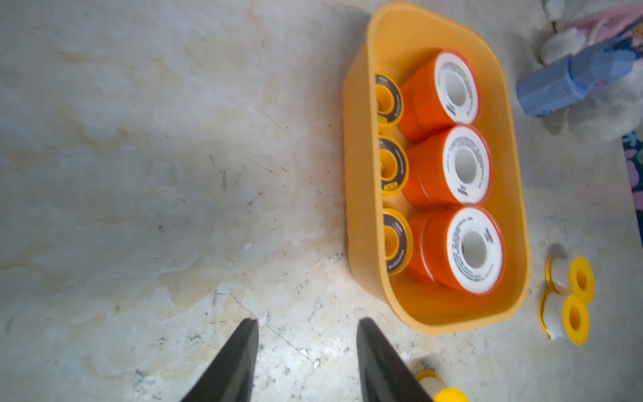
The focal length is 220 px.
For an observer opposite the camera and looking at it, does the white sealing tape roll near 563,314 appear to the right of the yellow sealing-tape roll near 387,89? no
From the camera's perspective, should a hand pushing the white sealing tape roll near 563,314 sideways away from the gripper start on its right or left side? left
